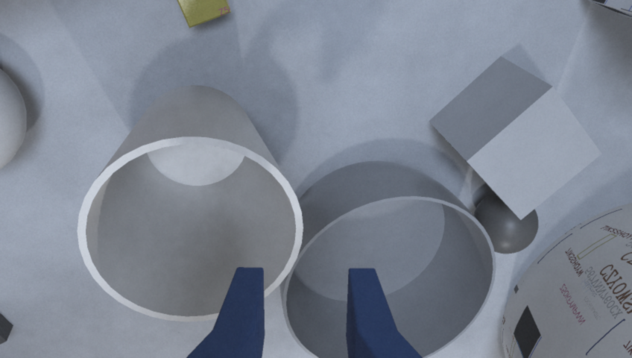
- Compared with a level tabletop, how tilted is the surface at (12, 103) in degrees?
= 80
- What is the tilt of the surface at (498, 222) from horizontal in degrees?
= 51
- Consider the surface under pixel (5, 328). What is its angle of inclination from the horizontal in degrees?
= 90
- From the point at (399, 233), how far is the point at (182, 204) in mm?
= 143
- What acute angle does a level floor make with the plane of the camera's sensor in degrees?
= 30
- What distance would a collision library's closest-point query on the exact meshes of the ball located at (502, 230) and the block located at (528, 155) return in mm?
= 9
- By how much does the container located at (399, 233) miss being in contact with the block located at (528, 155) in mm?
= 17
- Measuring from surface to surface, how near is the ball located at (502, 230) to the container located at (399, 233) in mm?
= 7
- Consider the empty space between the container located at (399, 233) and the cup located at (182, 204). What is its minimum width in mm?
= 26
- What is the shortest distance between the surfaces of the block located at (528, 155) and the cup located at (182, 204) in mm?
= 97
